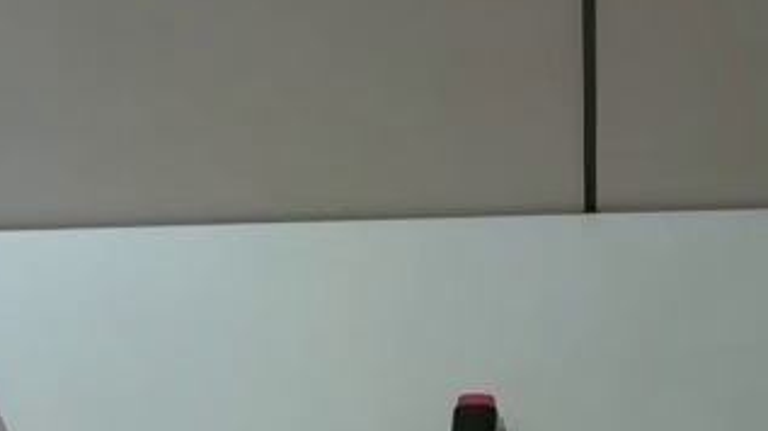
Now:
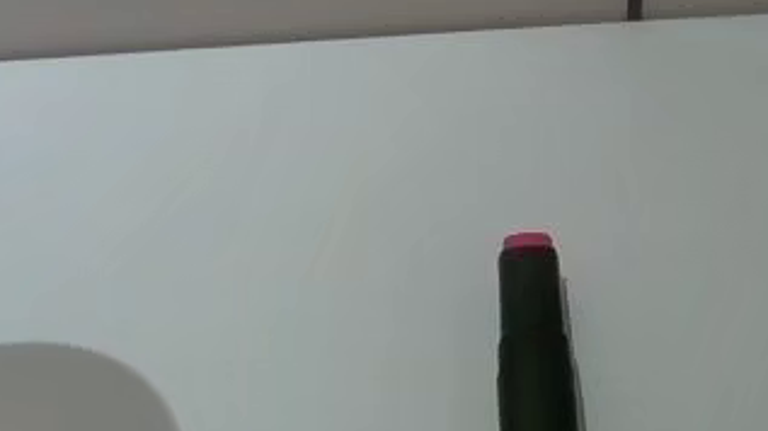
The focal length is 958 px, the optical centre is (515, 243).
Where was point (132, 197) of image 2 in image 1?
[181, 347]
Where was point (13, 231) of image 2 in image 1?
[90, 371]
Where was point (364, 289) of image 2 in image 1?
[350, 428]
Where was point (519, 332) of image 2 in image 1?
out of view
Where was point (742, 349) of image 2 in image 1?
out of view
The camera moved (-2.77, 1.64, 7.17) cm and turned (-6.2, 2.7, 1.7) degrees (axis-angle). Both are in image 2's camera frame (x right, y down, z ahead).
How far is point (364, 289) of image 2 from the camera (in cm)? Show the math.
Match in image 1: (350, 428)
Lens distortion: small
With the camera's turn undone = (350, 428) rotated by (6.2, -2.7, -1.7) degrees = (310, 329)
Parallax in x = 310 − 364 = -54 px
Pixels from centre = 310 − 515 = -205 px
Depth = (focal length × move right − pixels from centre × move ahead) ÷ parallax = (958 × (-2.77) − (-205) × 7.17) ÷ (-54) = (-2653.66 − (-1469.85)) ÷ (-54) = -1183.81 ÷ (-54) = 21.9 cm
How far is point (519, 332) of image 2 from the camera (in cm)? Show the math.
Match in image 1: out of view, so can't triangulate
Depth by eye ≈ 19.5 cm
